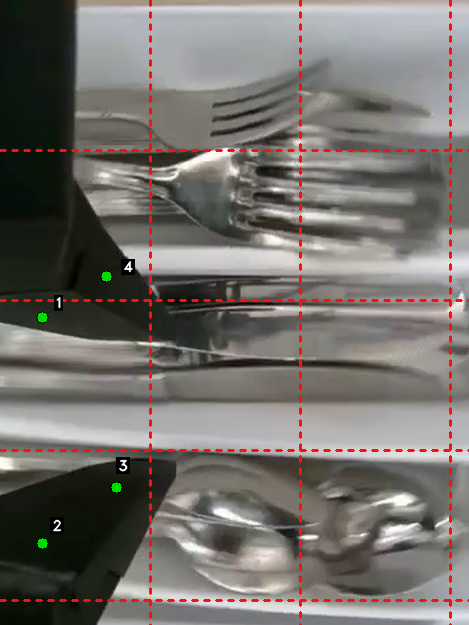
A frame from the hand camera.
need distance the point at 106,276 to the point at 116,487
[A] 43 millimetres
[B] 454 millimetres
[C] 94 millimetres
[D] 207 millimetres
A
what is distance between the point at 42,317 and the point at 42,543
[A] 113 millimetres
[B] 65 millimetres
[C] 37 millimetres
C
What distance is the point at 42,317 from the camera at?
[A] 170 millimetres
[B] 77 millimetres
B
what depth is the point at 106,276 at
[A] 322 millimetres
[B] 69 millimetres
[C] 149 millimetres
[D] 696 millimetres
B
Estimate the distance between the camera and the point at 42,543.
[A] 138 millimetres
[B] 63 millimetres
B
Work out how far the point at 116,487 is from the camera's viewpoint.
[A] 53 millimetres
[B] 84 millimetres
B
